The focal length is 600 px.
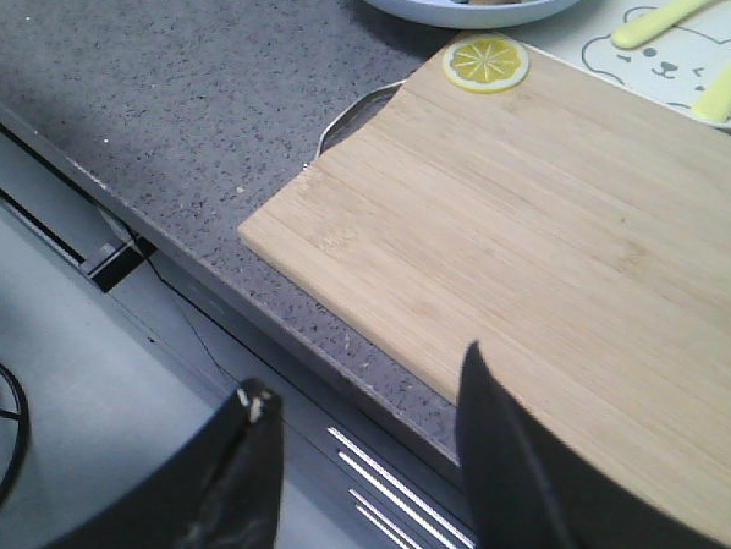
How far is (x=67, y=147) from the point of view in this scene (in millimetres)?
418

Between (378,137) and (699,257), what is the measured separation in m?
0.20

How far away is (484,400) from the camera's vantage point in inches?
4.11

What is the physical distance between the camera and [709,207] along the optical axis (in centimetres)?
34.1

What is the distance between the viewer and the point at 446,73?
409mm

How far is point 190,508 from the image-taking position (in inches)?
2.82

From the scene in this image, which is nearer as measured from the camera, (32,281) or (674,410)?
(674,410)

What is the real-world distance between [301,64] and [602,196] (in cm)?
24.0

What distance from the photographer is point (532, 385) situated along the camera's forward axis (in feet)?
0.96

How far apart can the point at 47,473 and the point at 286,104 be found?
40.23 inches

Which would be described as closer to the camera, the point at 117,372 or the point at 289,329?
the point at 289,329

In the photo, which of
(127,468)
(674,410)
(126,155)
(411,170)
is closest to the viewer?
(674,410)

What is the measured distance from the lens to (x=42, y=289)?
1.34m

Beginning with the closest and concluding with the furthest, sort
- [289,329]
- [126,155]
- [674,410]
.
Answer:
[674,410] → [289,329] → [126,155]

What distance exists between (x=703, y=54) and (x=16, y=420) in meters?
1.28

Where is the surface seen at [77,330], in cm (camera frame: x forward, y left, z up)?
(128.6, 61.5, -12.0)

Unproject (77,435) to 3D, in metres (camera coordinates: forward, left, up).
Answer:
(1.173, 0.556, -0.311)

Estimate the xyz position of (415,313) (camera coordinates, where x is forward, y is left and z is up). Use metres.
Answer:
(0.317, -0.026, -0.020)

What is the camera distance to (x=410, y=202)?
13.99 inches

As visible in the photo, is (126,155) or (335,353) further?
(126,155)

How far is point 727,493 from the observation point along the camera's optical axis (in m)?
0.26

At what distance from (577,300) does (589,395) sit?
0.167ft

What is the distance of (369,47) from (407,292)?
9.03 inches
